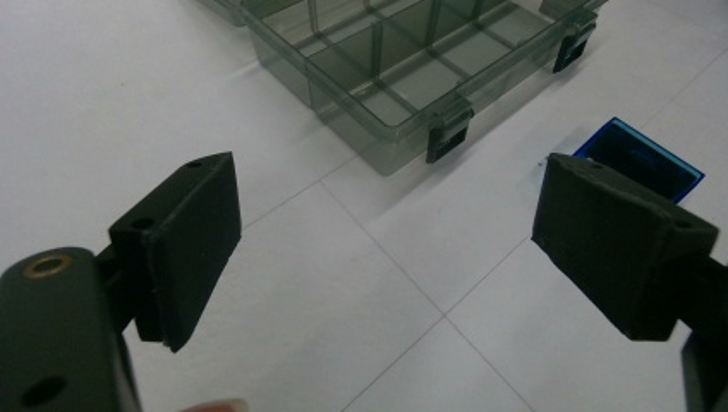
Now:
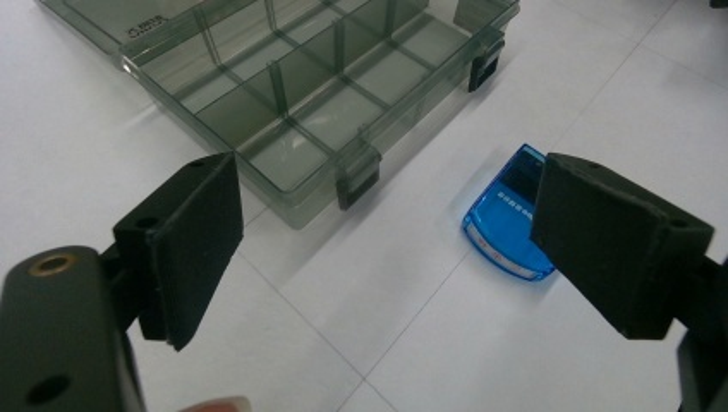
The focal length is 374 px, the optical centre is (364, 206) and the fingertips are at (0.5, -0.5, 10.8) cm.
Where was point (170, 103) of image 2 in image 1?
[285, 50]
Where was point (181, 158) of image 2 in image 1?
[279, 107]
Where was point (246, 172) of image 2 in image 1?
[355, 113]
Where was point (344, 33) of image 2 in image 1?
[440, 6]
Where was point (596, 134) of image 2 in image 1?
[686, 121]
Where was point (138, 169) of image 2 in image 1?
[240, 112]
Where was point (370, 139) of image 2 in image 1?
[465, 95]
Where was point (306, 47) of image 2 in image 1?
[397, 20]
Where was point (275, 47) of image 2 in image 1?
[367, 21]
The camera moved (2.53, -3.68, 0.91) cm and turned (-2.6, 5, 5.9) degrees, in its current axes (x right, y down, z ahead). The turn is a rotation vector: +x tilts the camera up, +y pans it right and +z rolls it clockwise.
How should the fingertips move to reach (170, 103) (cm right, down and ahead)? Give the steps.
Same point in image 1: (285, 50)
Lens distortion: small
Without the rotation = (285, 50) rotated by (2.6, -5, -5.9) degrees = (231, 37)
Shift in y = 37 - 103 = -66 px
Pixels from centre = 37 - 206 = -169 px
Depth = (focal length * move down - pixels from centre * move ahead) / shift = (374 * (-3.68) - (-169) * 0.91) / (-66) = (-1376.32 - (-153.79)) / (-66) = -1222.53 / (-66) = 18.5 cm
Right of the camera = (x - centre x) * depth / focal length = (170 - 364) * 18.5 / 374 = -9.6 cm
Down from the camera = (y - centre y) * depth / focal length = (103 - 206) * 18.5 / 374 = -5.1 cm
From the fingertips = (right, down, depth) - fingertips = (-9.6, -5.1, 18.5) - (0.5, -0.5, 10.8) = (-10.1, -4.6, 7.7) cm
Would the fingertips close on that exact spot? no
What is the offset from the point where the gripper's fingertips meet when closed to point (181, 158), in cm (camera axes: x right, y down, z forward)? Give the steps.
Same point in image 1: (279, 107)
Lens distortion: small
Without the rotation = (279, 107) rotated by (2.6, -5, -5.9) degrees = (231, 97)
Shift in y = 97 - 158 = -61 px
Pixels from centre = 97 - 206 = -109 px
Depth = (focal length * move down - pixels from centre * move ahead) / shift = (374 * (-3.68) - (-109) * 0.91) / (-61) = (-1376.32 - (-99.19)) / (-61) = -1277.13 / (-61) = 20.9 cm
Right of the camera = (x - centre x) * depth / focal length = (181 - 364) * 20.9 / 374 = -10.2 cm
Down from the camera = (y - centre y) * depth / focal length = (158 - 206) * 20.9 / 374 = -2.7 cm
From the fingertips = (right, down, depth) - fingertips = (-10.2, -2.7, 20.9) - (0.5, -0.5, 10.8) = (-10.7, -2.2, 10.1) cm
Would the fingertips close on that exact spot? no
